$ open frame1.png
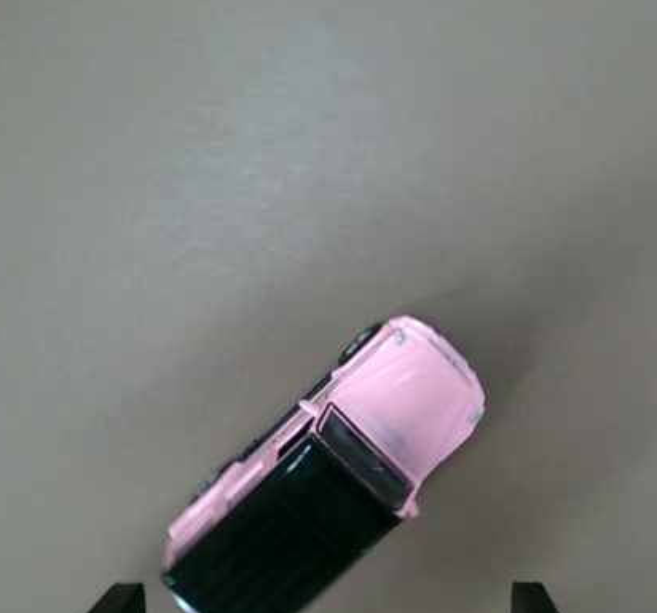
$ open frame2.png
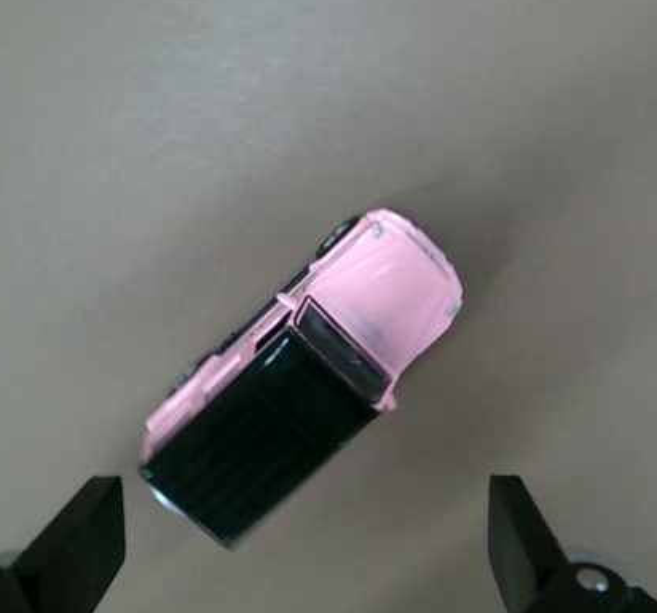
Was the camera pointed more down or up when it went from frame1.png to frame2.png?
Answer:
down
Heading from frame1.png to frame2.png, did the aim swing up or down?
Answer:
down
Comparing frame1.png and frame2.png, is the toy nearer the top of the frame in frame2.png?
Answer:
yes
